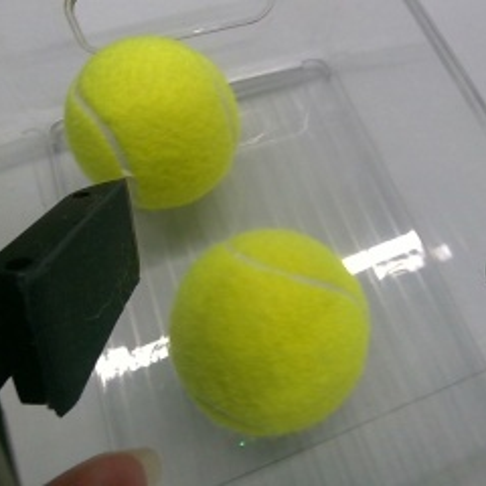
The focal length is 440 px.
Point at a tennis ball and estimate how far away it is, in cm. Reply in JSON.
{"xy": [152, 126], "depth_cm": 15.1}
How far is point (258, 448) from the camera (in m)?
0.169
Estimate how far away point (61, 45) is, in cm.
23.4
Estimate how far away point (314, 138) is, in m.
0.223
